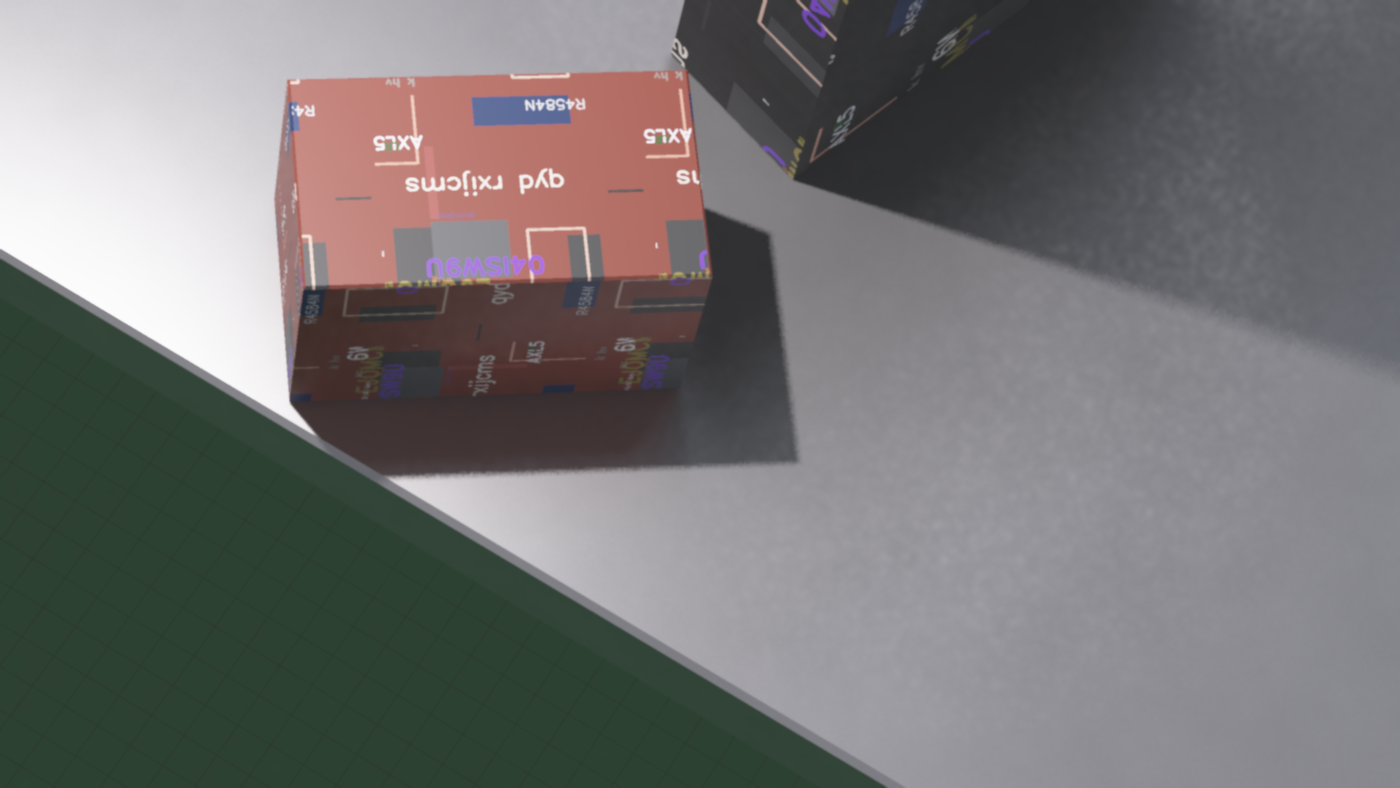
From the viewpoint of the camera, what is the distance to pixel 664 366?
1.366 metres

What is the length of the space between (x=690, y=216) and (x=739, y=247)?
0.082 m

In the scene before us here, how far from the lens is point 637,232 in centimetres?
132.0

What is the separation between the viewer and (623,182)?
1327 mm

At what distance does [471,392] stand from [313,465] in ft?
0.167

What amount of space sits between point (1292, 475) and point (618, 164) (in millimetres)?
228

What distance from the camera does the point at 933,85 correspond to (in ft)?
4.721

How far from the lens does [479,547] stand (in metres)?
1.354

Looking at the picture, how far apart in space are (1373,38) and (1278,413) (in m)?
0.138

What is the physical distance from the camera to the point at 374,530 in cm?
233.9

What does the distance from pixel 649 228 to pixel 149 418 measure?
106.3 cm

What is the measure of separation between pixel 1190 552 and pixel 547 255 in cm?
21.6

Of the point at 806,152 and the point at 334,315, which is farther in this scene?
the point at 806,152

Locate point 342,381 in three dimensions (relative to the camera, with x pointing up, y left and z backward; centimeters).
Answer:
(0.4, 10.3, -135.3)

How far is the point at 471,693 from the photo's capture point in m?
2.307

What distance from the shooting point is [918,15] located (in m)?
1.383

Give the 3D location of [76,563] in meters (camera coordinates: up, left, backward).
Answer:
(-0.083, 0.307, -2.310)

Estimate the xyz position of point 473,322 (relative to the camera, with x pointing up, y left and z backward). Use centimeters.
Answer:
(2.0, 6.4, -132.8)

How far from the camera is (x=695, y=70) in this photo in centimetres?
142.4
